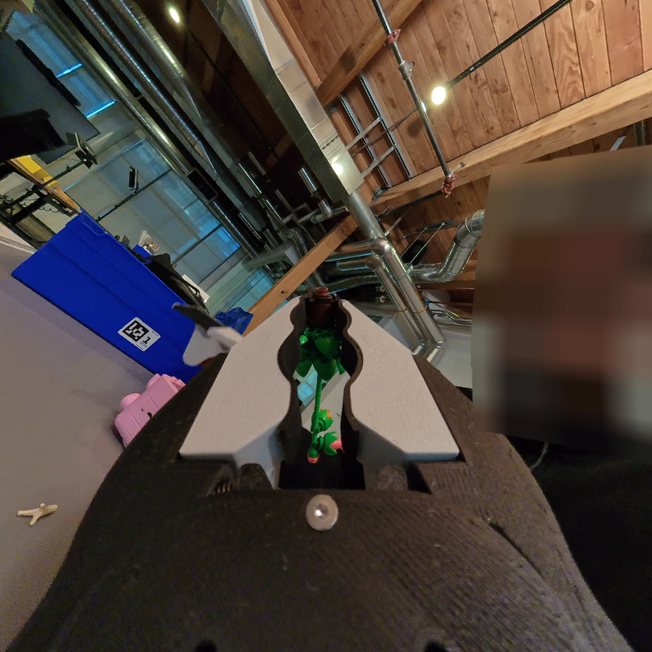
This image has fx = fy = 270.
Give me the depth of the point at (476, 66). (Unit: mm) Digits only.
1989
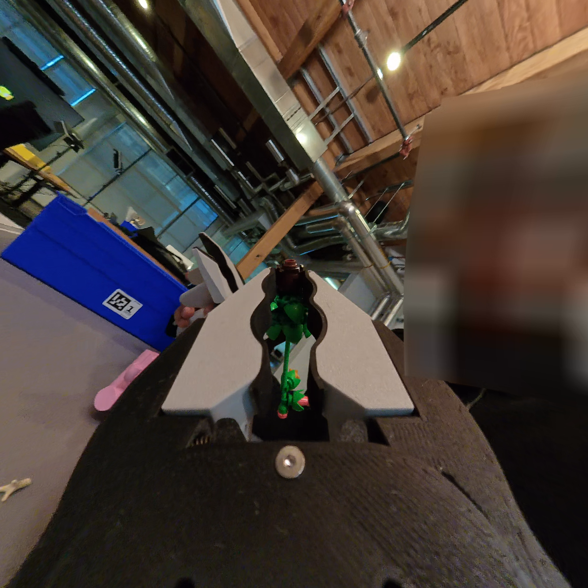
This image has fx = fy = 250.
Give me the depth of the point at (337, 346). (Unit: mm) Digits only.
83
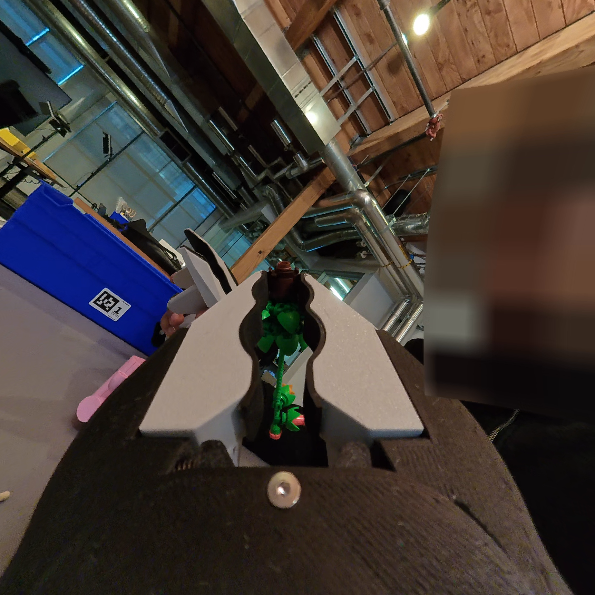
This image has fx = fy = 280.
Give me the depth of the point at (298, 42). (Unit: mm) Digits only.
2601
